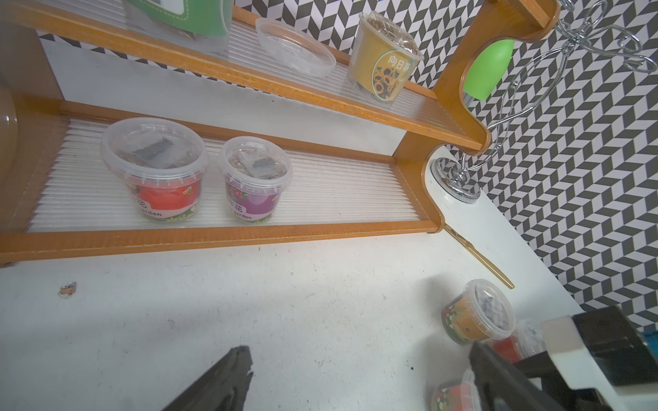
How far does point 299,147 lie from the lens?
1.310 feet

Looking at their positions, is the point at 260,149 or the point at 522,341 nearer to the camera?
the point at 260,149

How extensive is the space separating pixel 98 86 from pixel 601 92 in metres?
0.933

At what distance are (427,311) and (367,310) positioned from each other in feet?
0.313

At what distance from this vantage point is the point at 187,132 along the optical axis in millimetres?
216

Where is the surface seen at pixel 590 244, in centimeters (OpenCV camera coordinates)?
(56.8, 4.8, 54.3)

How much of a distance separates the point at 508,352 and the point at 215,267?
0.356 metres

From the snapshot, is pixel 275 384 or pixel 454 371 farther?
pixel 454 371

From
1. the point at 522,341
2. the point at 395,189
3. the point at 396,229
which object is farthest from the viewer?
the point at 395,189

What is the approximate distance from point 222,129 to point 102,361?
276 millimetres

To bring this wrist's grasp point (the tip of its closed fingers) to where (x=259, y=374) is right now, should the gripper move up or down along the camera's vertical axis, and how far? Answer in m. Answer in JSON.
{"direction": "down", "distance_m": 0.075}

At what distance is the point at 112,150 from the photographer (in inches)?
6.86

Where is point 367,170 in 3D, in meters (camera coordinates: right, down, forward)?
(0.038, -0.094, 0.460)

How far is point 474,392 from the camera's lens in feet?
0.679

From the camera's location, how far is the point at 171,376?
0.581 ft

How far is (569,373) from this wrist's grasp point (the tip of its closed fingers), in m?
0.153

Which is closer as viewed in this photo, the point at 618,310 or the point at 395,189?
the point at 618,310

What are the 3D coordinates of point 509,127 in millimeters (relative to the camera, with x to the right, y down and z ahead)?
(468, -259, 676)

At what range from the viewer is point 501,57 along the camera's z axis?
47.2 centimetres

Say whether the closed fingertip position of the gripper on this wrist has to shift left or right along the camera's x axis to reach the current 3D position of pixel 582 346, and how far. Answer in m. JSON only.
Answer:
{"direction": "right", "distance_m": 0.140}

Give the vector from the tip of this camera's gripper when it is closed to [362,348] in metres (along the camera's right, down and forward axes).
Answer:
(0.013, 0.080, 0.157)

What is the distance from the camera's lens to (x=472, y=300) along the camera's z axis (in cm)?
28.3

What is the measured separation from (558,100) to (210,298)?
826 mm

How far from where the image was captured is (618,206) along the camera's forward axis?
0.503 metres

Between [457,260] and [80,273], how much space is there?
1.581 feet

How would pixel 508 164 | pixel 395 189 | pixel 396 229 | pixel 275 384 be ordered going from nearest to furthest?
pixel 275 384, pixel 396 229, pixel 395 189, pixel 508 164

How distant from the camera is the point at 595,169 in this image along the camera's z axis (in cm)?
53.1
